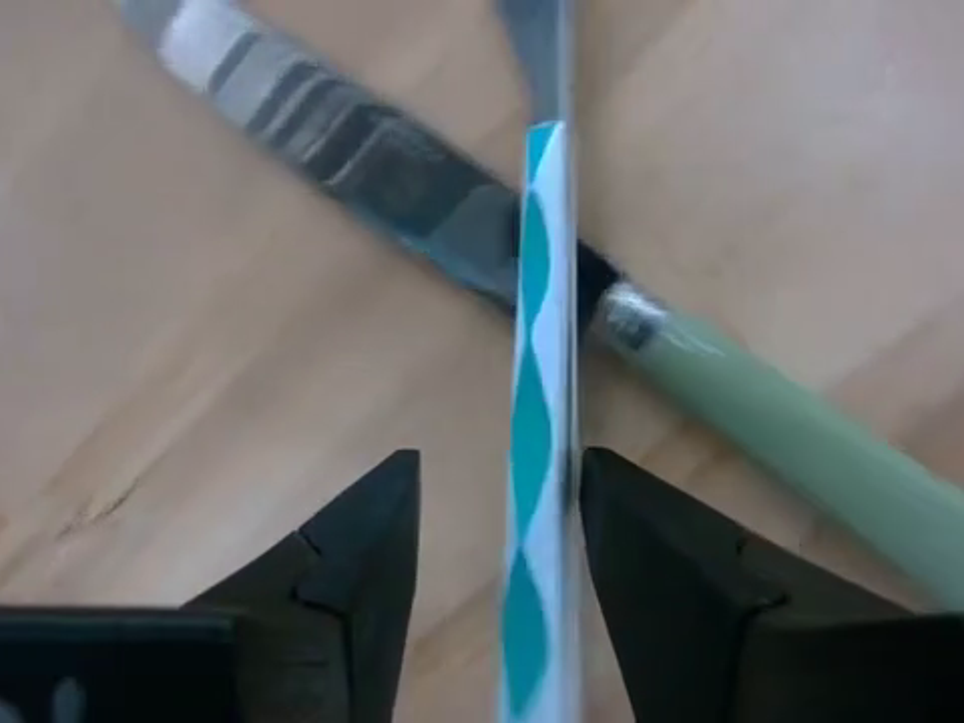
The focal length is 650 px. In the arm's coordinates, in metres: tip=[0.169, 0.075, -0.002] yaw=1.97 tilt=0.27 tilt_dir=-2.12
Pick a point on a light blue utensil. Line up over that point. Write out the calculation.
Light blue utensil: at (537, 402)
Going straight down, the gripper lands at: (510, 480)
Gap right in the picture ≈ 0.005 m
Gap up in the picture ≈ 0.014 m
Picture right, in the arm's axes = (cos(yaw), sin(yaw)) = (cos(1.97), sin(1.97)) = (-0.389, 0.921)
Picture up, in the arm's axes = (-sin(yaw), cos(yaw)) = (-0.921, -0.389)
Move = gap right · picture right + gap up · picture up = 0.005 · (-0.389, 0.921) + 0.014 · (-0.921, -0.389) = (-0.015, -0.001) m
Target = tip + move = (0.169, 0.075) + (-0.015, -0.001) = (0.154, 0.074) m
Length of the move = √((-0.015)² + (-0.001)²) = 0.015 m
Lined up before moving (within 0.02 m)? 0.015 < 0.02, so yes
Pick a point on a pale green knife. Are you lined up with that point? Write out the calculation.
Pale green knife: at (744, 402)
Going straight down, the gripper lands at: (510, 480)
Gap right in the picture ≈ 0.039 m
Gap up in the picture ≈ 0.013 m
Picture right, in the arm's axes = (cos(yaw), sin(yaw)) = (cos(1.97), sin(1.97)) = (-0.389, 0.921)
Picture up, in the arm's axes = (-sin(yaw), cos(yaw)) = (-0.921, -0.389)
Move = gap right · picture right + gap up · picture up = 0.039 · (-0.389, 0.921) + 0.013 · (-0.921, -0.389) = (-0.027, 0.031) m
Target = tip + move = (0.169, 0.075) + (-0.027, 0.031) = (0.142, 0.106) m
Length of the move = √((-0.027)² + 0.031²) = 0.041 m
Lined up (within 0.02 m)? 0.041 ≥ 0.02, so no
